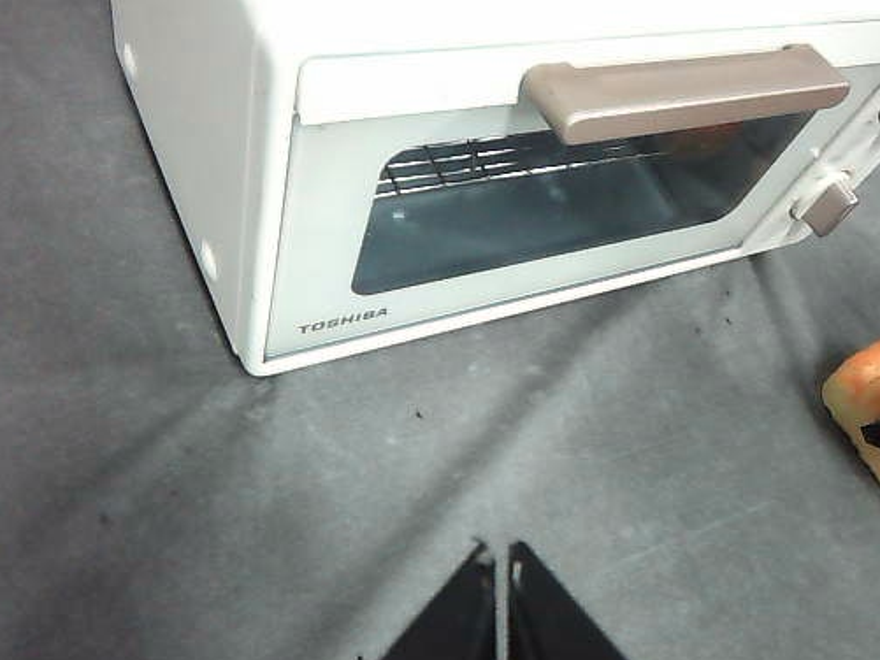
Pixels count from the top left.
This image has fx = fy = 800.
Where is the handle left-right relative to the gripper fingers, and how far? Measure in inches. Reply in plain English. 2.4 inches to the right to line up with the handle.
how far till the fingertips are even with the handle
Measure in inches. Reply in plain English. About 6.7 inches along the axis.
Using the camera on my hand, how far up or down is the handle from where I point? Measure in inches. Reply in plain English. Target offset 2.6 inches up.
